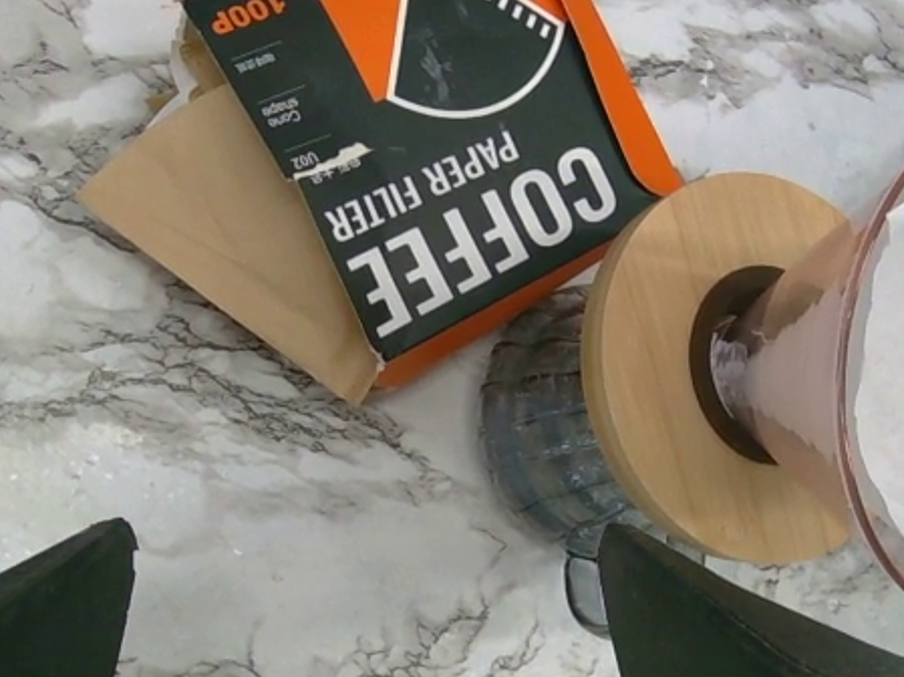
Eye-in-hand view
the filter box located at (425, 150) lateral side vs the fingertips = right
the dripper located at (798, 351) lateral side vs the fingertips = right
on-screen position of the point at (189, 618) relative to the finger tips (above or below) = below
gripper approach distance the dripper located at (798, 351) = 4.4 centimeters
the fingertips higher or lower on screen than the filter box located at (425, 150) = lower
